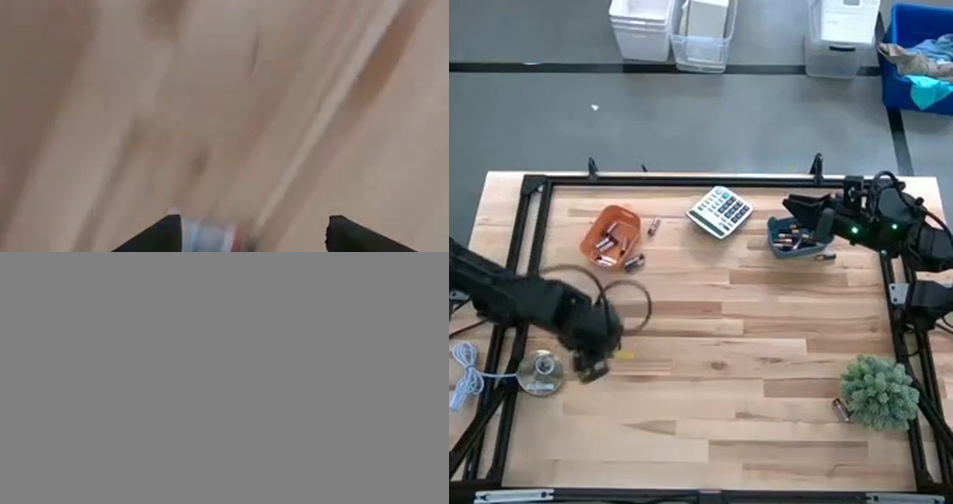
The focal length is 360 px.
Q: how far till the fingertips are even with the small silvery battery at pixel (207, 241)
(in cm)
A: around 8.9 centimetres
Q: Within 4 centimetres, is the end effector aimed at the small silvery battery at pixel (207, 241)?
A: no
